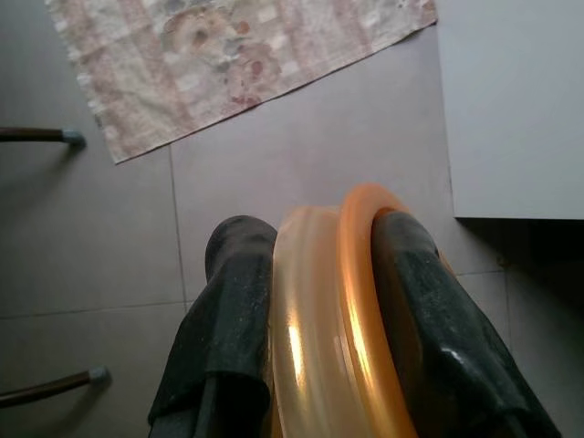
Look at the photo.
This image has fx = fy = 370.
Which is nearer to the camera, would you say: pixel (440, 301) or pixel (319, 132)?
Pixel (440, 301)

Is the camera more than 3.8 cm away from pixel (236, 310)?
Yep

Which lies at the greater depth: pixel (283, 289) or pixel (186, 34)?
Pixel (186, 34)

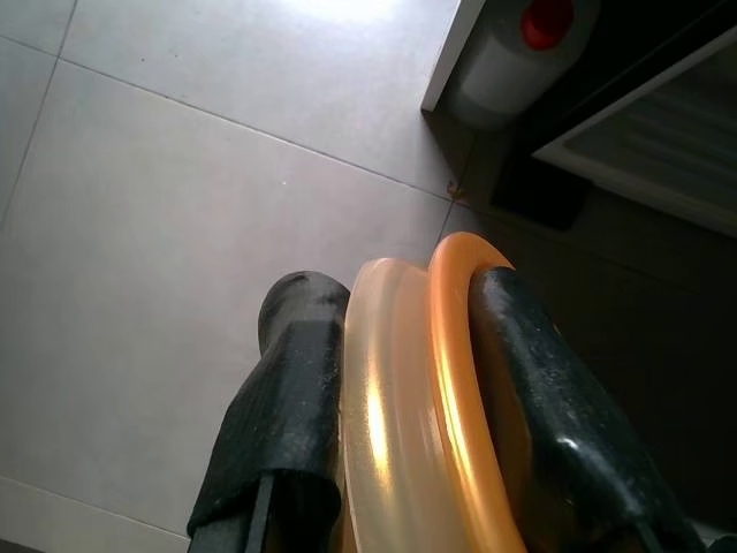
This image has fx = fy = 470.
Which is nearer to the camera, would you say: pixel (40, 217) or pixel (503, 282)?
Pixel (503, 282)

Is the camera more than 50 cm away from pixel (331, 32)?
Yep

Which lies at the greater depth: pixel (357, 254) or pixel (506, 296)?
Pixel (357, 254)

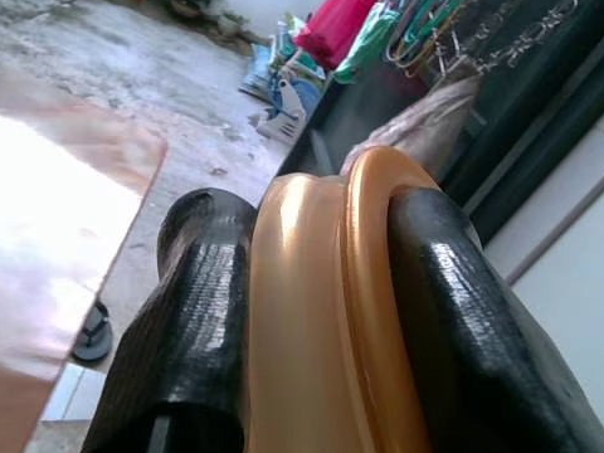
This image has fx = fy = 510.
Which is nearer to the camera, would you say: pixel (337, 388) or pixel (318, 205)?
Pixel (337, 388)

Is the camera more than 10 cm away from pixel (336, 310)?
Nope

Which lies at the greater depth: pixel (423, 312) or pixel (502, 127)?
Pixel (502, 127)

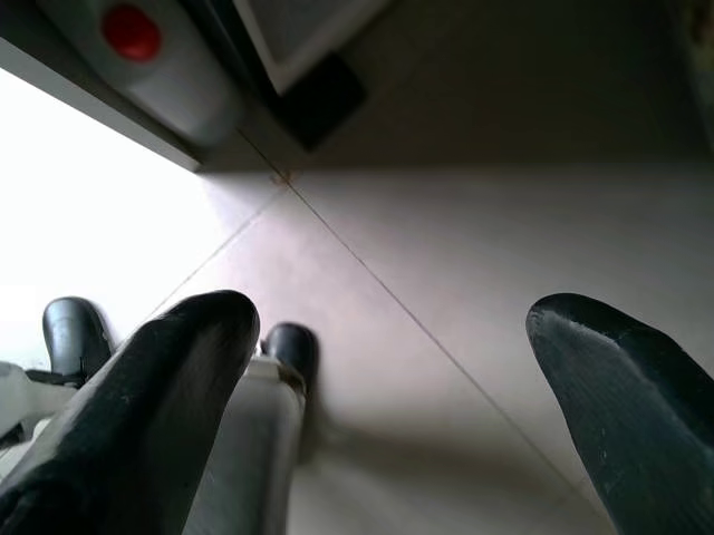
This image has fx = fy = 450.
Which is nearer to the camera, would you say: pixel (305, 70) or pixel (233, 359)?
Pixel (233, 359)

Is the camera more than 40 cm away from pixel (165, 138)?
Yep

